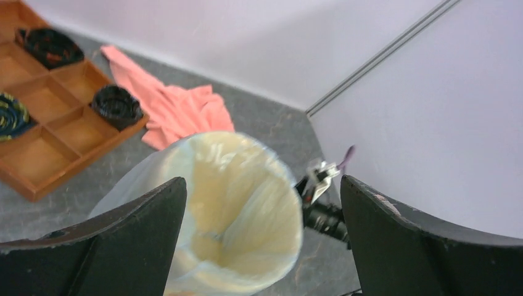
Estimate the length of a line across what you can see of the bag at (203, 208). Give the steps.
True span ≈ 24.2 cm
Endpoints: (150, 154), (276, 281)
Apparent span = √((276 − 150)² + (281 − 154)²) = 179 px
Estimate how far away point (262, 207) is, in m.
0.475
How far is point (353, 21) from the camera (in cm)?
84.7
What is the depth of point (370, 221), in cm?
10.6
